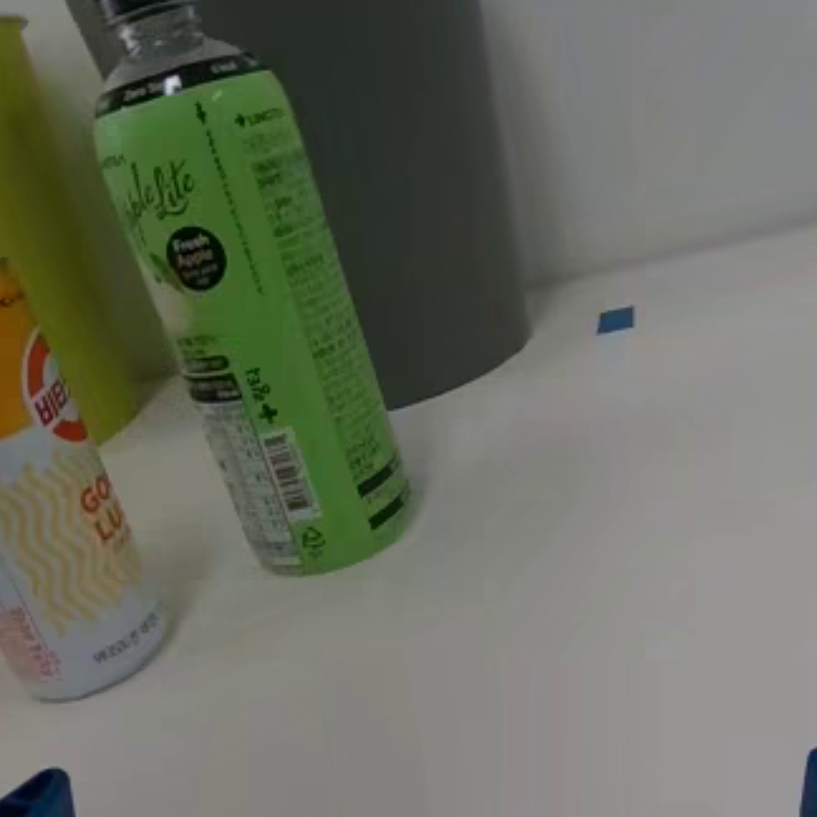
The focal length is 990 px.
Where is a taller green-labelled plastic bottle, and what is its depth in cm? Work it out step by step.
Pixel: (210, 172)
Edge pixels: (149, 280), (325, 216)
Apparent size = √((325 − 149)² + (280 − 216)²) = 187 px
Physical size ≈ 6.0 cm
Distance = focal length × physical size ÷ apparent size = 990 × 6.0 ÷ 187 = 31.8 cm
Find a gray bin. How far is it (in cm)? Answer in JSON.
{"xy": [369, 3], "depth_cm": 41.4}
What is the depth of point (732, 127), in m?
0.578
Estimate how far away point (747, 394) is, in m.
0.392
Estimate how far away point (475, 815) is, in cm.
22.4
